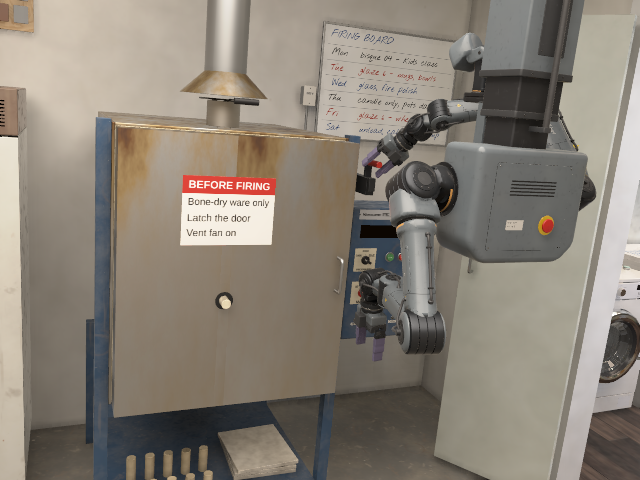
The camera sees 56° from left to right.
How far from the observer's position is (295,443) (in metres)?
3.016

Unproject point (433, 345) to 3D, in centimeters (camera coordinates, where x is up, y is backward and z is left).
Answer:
(-22.8, -130.3, -24.5)

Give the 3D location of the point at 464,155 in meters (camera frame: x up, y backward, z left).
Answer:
(0.194, -1.382, -0.332)

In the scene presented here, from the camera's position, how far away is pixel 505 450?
9.088 ft

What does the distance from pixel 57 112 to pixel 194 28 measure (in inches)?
28.48

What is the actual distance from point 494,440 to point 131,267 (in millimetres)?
1882

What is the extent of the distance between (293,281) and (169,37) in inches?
55.29

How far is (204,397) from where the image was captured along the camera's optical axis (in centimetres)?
204.2

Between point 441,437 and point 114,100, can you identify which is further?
point 441,437

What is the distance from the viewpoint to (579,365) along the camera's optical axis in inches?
103.09

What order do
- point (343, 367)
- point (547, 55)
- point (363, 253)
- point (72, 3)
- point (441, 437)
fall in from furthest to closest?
point (343, 367) → point (441, 437) → point (72, 3) → point (363, 253) → point (547, 55)

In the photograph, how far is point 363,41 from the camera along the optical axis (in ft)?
10.187

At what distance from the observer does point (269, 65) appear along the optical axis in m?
2.961

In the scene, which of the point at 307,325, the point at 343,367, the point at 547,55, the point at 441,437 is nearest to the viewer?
the point at 547,55

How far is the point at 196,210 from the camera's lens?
6.175ft

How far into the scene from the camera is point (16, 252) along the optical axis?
216.4 centimetres

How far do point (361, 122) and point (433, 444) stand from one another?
1.727 m

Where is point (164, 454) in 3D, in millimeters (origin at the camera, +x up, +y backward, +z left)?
(-842, -2365, 611)

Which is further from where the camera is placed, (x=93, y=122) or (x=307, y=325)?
(x=93, y=122)

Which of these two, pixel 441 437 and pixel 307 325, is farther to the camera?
pixel 441 437

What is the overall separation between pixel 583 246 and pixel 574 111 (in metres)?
0.547

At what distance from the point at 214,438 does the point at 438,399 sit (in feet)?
4.941

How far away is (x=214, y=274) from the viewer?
6.410 ft
